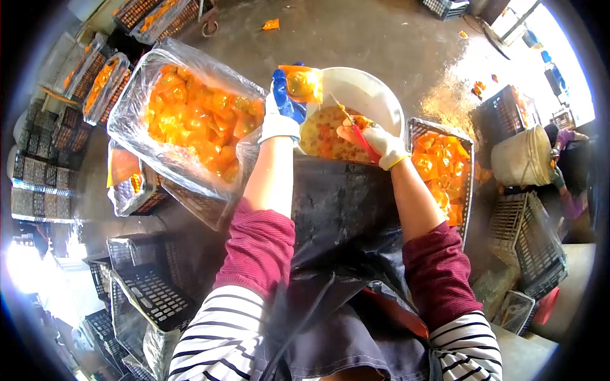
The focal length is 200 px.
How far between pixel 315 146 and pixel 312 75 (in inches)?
13.40

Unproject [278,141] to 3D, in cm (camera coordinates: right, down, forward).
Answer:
(-4.7, -7.4, 32.4)

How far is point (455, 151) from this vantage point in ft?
1.750

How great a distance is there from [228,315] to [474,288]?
1131 mm

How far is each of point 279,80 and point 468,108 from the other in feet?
3.563

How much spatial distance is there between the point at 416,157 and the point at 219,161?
0.621 metres

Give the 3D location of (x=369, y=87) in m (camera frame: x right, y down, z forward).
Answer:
(0.184, -0.284, 0.499)

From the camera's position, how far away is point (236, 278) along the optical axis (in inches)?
7.67

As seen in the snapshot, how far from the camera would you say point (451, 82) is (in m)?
0.787

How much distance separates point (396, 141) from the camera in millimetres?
345

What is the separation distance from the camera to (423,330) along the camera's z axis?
14.8 centimetres

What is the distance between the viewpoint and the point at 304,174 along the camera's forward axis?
0.362 m

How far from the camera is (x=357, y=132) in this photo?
0.367m

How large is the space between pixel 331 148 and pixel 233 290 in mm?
564

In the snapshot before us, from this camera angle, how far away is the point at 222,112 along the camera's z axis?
0.531 m

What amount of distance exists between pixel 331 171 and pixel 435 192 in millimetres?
444

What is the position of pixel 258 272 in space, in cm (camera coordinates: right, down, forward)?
(-5.6, 10.3, 20.9)

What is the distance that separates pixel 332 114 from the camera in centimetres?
66.9
